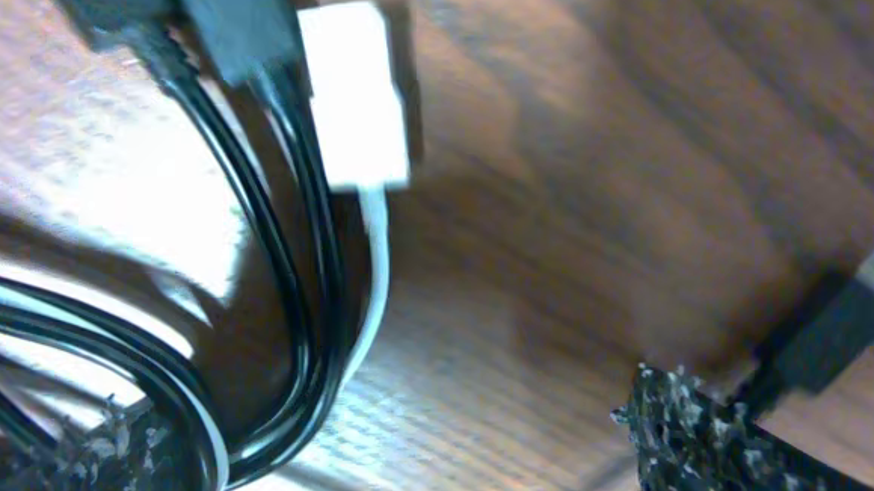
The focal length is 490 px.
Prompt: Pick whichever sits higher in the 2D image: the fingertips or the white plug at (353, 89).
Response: the white plug at (353, 89)

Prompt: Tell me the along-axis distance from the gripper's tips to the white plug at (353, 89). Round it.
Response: approx. 0.01 m

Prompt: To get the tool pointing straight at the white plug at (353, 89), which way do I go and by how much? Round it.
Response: left by 0.01 m, up by 0.06 m

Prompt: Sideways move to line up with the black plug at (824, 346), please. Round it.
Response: right by 0.08 m

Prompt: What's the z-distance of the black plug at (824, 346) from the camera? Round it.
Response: approx. 0.09 m

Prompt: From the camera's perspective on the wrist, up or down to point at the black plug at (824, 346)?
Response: up

